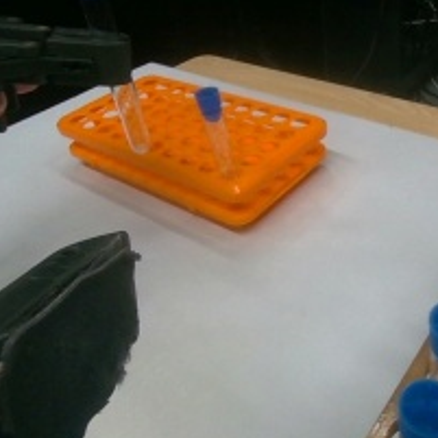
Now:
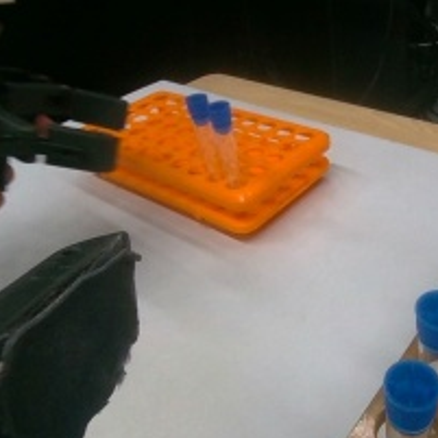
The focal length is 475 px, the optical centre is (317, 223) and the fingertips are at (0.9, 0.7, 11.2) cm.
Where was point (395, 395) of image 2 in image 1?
[411, 418]
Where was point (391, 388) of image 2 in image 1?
[405, 411]
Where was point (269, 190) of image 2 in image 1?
[264, 180]
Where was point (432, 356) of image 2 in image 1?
out of view
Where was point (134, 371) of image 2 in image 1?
[133, 370]
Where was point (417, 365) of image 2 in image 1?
[434, 384]
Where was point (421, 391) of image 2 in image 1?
out of view
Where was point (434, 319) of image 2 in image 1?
out of view
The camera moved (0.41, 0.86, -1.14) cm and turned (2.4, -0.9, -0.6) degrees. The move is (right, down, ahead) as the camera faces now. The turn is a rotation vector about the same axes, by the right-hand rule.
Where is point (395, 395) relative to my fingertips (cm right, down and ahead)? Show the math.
Same point in image 1: (411, 418)
Lens distortion: small
Corrected for the turn = (411, 418) rotated by (-2.4, 0.9, 0.6) degrees = (418, 443)
Shift in y = 443 - 395 = 48 px
Pixels from centre = 443 - 223 = 220 px
Depth = (focal length * move down - pixels from centre * move ahead) / shift = (475 * 0.86 - 220 * (-1.14)) / 48 = (408.5 - (-250.8)) / 48 = 659.3 / 48 = 13.7 cm
Right of the camera = (x - centre x) * depth / focal length = (395 - 317) * 13.7 / 475 = 2.2 cm
Down from the camera = (y - centre y) * depth / focal length = (395 - 223) * 13.7 / 475 = 5.0 cm
From the fingertips = (right, down, depth) - fingertips = (2.2, 5.0, 13.7) - (0.9, 0.7, 11.2) = (1.3, 4.3, 2.5) cm
Between the fingers? no
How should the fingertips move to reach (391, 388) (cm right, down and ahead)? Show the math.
Same point in image 1: (405, 411)
Lens distortion: small
Corrected for the turn = (405, 411) rotated by (-2.4, 0.9, 0.6) degrees = (412, 436)
Shift in y = 436 - 388 = 48 px
Pixels from centre = 436 - 223 = 213 px
Depth = (focal length * move down - pixels from centre * move ahead) / shift = (475 * 0.86 - 213 * (-1.14)) / 48 = (408.5 - (-242.82)) / 48 = 651.32 / 48 = 13.6 cm
Right of the camera = (x - centre x) * depth / focal length = (391 - 317) * 13.6 / 475 = 2.1 cm
Down from the camera = (y - centre y) * depth / focal length = (388 - 223) * 13.6 / 475 = 4.7 cm
From the fingertips = (right, down, depth) - fingertips = (2.1, 4.7, 13.6) - (0.9, 0.7, 11.2) = (1.2, 4.0, 2.4) cm
Between the fingers? no
